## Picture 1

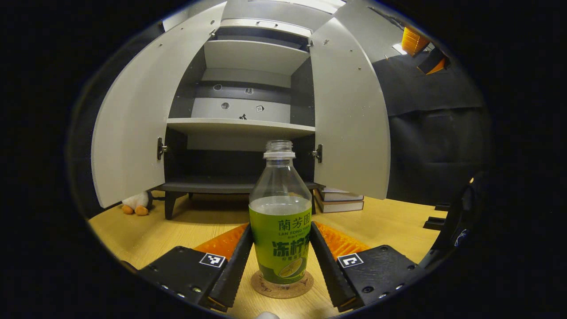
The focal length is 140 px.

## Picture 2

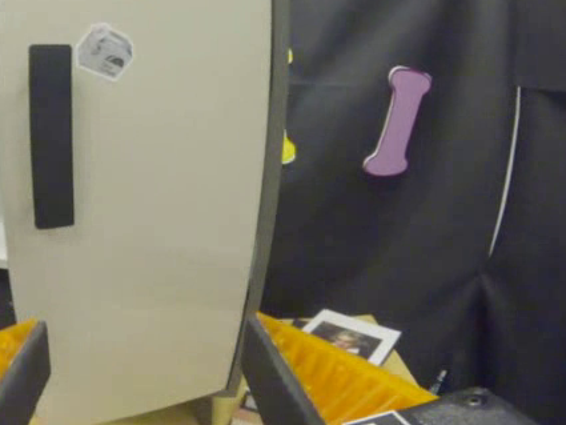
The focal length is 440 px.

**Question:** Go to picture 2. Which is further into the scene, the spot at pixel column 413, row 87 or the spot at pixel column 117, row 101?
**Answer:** the spot at pixel column 413, row 87

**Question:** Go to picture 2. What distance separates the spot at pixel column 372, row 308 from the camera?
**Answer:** 1091 mm

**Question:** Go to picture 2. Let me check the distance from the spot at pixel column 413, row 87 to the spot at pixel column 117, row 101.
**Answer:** 765 mm

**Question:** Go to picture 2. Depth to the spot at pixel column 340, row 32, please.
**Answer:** 803 mm

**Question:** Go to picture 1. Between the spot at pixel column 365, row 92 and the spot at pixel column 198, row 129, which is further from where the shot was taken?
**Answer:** the spot at pixel column 198, row 129

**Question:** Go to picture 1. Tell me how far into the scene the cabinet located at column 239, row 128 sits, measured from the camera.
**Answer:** 395 mm

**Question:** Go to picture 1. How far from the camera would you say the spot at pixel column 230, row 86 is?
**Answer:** 567 mm

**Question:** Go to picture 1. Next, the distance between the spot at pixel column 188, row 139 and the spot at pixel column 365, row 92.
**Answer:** 624 mm

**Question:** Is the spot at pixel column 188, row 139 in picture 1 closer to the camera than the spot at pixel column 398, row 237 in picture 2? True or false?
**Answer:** true

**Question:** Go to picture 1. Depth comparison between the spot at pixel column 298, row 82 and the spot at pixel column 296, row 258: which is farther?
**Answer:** the spot at pixel column 298, row 82

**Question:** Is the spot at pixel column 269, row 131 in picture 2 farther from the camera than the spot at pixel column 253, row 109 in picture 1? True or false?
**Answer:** false

